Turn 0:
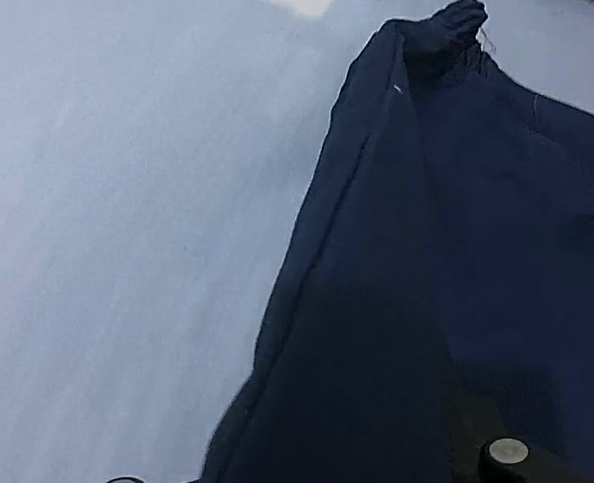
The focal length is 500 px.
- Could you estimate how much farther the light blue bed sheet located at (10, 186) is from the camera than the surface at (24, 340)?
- 3.2 centimeters, approximately.
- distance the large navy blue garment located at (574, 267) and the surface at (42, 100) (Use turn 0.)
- Approximately 24.5 centimeters.
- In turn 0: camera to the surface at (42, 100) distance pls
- Estimated at 20.3 centimeters.
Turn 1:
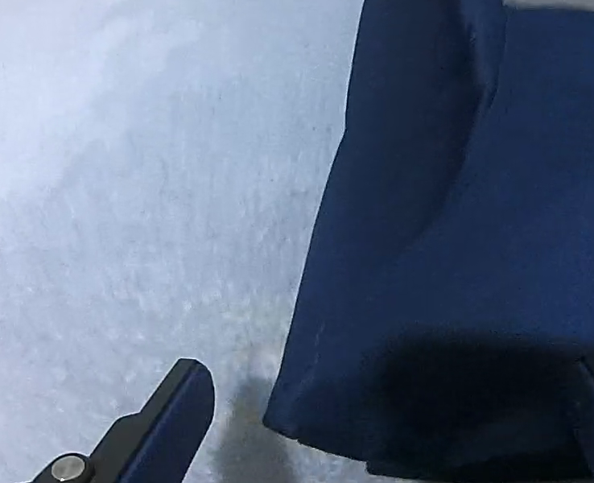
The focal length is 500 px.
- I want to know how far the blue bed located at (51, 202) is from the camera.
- 19.0 centimeters or so.
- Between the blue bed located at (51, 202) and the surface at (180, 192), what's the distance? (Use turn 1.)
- Just about 6.2 centimeters.
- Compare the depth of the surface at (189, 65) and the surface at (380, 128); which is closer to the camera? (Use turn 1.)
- That would be the surface at (380, 128).
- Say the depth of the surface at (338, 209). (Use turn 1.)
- Looks like 11.9 centimeters.
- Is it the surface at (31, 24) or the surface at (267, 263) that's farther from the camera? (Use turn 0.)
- The surface at (31, 24) is further.
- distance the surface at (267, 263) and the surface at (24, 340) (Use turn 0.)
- About 8.9 centimeters.
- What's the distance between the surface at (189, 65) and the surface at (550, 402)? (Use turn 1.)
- About 22.0 centimeters, straight-line.
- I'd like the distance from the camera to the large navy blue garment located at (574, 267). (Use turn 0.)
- Its depth is about 17.5 centimeters.
